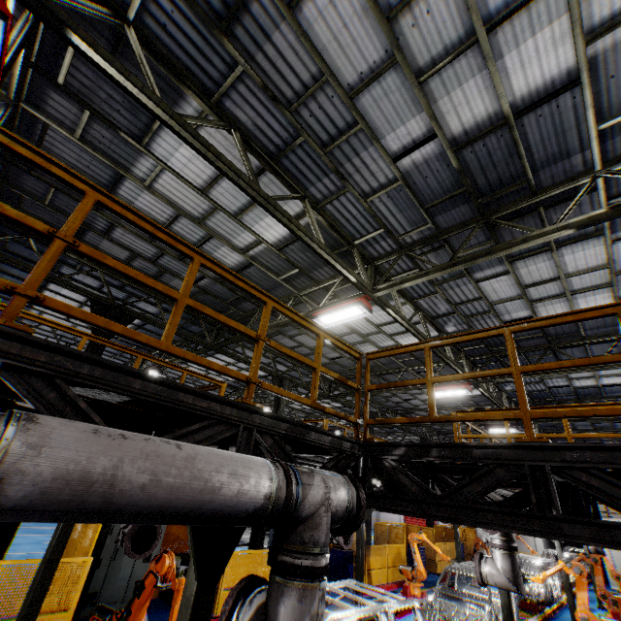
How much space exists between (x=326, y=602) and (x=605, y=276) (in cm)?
1034

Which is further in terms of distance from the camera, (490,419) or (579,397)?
(579,397)

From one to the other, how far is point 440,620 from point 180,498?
11.4 metres

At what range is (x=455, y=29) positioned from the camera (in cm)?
425

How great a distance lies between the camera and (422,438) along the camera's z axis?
24516 mm

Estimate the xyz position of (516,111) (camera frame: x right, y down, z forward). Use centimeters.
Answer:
(333, -322, 502)

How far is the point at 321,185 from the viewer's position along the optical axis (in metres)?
6.68

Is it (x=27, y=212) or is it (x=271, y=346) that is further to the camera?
(x=27, y=212)

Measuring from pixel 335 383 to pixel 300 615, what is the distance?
16.0 meters

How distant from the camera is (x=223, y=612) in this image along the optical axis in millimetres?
2670

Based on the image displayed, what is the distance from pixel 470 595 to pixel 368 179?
40.3 feet

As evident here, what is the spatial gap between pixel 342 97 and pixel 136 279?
14.7 ft

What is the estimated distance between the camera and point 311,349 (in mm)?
14406

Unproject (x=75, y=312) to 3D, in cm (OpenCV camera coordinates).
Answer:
(-173, 2, 229)

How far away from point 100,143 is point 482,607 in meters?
15.4

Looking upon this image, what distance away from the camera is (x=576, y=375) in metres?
13.7

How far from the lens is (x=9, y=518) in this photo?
147 cm

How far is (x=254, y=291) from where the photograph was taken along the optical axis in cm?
367

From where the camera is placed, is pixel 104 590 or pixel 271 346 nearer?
pixel 271 346

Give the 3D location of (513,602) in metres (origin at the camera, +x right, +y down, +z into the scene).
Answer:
(6.55, 9.40, 10.01)

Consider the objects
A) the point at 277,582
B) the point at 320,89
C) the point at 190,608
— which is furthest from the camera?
the point at 320,89

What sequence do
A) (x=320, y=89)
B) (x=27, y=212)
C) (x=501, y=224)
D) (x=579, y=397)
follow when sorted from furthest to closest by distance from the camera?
(x=579, y=397)
(x=27, y=212)
(x=501, y=224)
(x=320, y=89)

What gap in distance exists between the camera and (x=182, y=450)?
2088 mm
